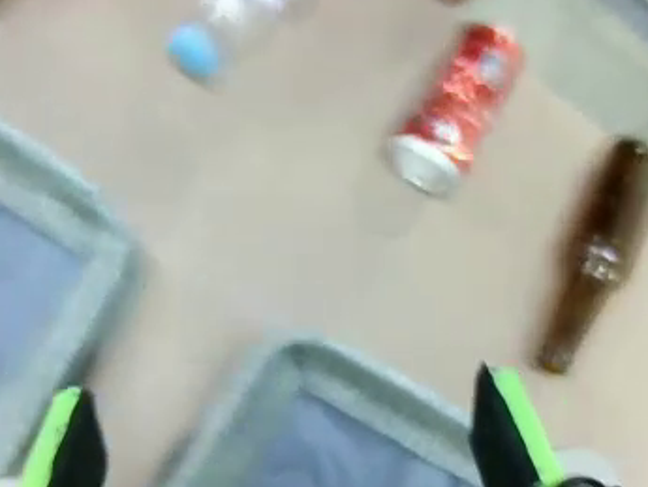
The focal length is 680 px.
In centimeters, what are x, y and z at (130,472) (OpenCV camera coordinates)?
(-10.9, 13.2, 36.6)

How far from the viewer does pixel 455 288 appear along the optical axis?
40.7cm

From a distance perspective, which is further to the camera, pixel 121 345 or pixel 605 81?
pixel 605 81

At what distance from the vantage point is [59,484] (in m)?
0.11

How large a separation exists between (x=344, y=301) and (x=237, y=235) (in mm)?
76

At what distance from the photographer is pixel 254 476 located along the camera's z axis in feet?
1.23

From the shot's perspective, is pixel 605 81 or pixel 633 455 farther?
pixel 605 81

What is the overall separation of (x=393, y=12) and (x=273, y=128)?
4.80 inches

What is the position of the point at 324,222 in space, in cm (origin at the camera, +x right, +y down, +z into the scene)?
(0.0, -1.3, 41.5)

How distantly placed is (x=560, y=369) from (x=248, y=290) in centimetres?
19.5

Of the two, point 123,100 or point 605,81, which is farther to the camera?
point 605,81

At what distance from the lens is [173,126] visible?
0.43m

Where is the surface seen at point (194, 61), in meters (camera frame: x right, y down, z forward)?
(-0.085, -0.122, 0.439)

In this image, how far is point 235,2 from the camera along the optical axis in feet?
1.49

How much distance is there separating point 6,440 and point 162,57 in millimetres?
265

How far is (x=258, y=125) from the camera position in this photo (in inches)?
16.94

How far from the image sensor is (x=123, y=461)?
36.8cm

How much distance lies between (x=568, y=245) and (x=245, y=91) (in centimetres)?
23.0

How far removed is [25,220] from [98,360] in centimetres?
9.6

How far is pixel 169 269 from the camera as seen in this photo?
0.40 m

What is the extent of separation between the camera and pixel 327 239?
0.41 metres
